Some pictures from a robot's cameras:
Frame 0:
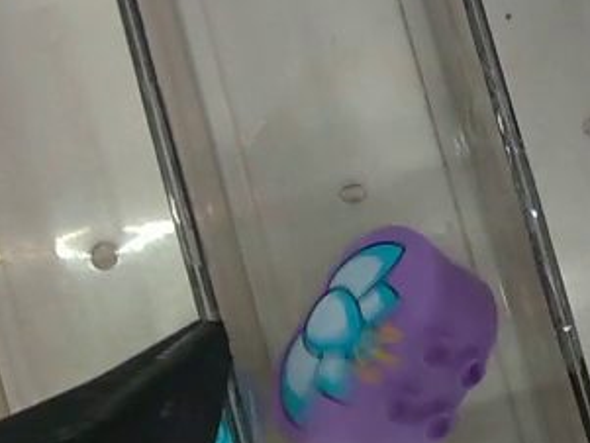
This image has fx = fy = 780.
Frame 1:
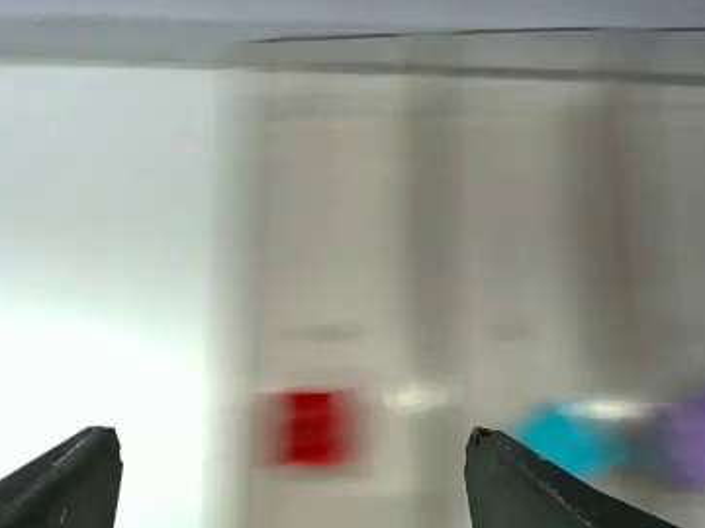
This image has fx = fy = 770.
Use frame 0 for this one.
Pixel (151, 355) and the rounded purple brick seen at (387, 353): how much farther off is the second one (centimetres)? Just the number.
6.5
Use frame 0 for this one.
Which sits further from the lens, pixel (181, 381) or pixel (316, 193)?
pixel (316, 193)
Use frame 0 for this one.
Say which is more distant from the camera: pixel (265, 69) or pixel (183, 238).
pixel (265, 69)
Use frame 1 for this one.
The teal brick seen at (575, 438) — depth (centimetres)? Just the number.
32.1
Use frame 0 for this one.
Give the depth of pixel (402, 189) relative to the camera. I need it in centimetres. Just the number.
23.8
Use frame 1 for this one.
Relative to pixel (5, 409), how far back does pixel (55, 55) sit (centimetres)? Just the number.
6.0
